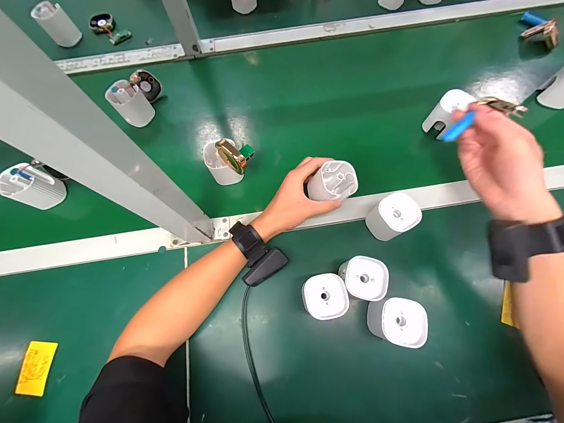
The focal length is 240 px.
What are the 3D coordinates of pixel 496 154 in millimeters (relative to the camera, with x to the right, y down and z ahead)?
(258, -69, 290)

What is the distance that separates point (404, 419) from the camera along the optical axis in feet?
1.05

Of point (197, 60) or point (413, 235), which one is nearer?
point (413, 235)

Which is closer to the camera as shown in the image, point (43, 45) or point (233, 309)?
point (233, 309)

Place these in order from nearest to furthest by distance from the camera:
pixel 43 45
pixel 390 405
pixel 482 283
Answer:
pixel 390 405 → pixel 482 283 → pixel 43 45

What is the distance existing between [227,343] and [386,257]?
0.985ft

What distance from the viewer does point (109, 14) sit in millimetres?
597

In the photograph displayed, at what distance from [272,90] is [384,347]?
0.58m

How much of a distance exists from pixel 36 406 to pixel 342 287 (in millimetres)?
459

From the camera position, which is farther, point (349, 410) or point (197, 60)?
point (197, 60)

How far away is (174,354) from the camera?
0.33 metres

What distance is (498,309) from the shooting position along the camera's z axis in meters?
0.35

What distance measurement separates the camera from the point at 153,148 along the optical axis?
1.518 feet

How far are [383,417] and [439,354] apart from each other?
0.12m

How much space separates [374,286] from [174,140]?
46.9 cm

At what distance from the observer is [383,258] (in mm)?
430

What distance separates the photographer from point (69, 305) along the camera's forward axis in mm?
387

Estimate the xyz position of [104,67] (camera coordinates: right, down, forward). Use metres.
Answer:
(-0.424, -0.344, 0.574)

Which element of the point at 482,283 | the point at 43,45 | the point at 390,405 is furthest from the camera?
the point at 43,45

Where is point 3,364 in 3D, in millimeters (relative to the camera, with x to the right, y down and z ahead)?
(-425, 233, 367)

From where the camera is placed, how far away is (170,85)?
0.53m

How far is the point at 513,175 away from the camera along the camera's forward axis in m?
0.28

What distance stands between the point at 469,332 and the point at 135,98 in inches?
26.85
